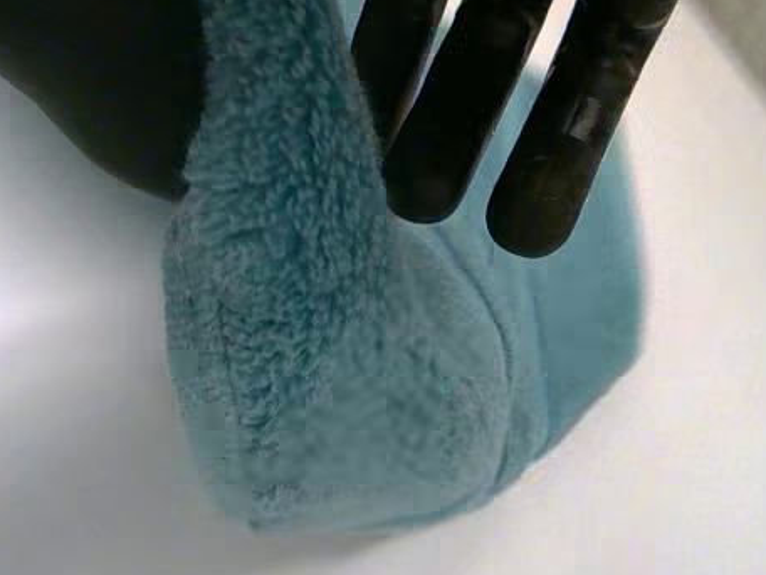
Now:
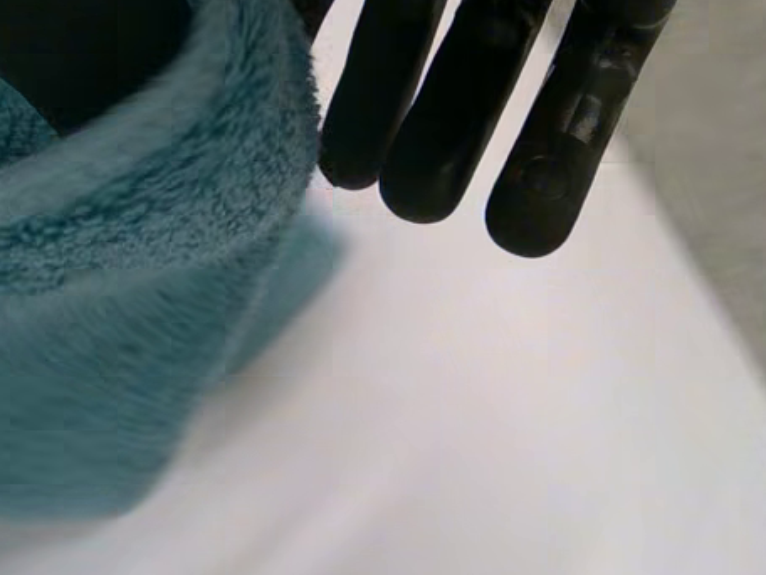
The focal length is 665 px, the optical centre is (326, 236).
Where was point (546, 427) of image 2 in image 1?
[717, 432]
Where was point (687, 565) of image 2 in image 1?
out of view
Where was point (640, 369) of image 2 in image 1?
out of view
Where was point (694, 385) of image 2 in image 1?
out of view
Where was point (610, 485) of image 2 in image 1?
out of view
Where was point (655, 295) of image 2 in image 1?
out of view
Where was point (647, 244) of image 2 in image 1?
out of view
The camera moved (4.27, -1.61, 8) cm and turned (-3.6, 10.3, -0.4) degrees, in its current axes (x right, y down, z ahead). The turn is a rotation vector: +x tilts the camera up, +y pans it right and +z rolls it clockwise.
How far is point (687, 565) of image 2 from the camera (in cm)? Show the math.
In image 1: out of view, so can't triangulate
Depth by eye ≈ 45.4 cm
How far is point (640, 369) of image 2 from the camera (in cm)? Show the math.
In image 1: out of view, so can't triangulate
Depth by eye ≈ 50.9 cm
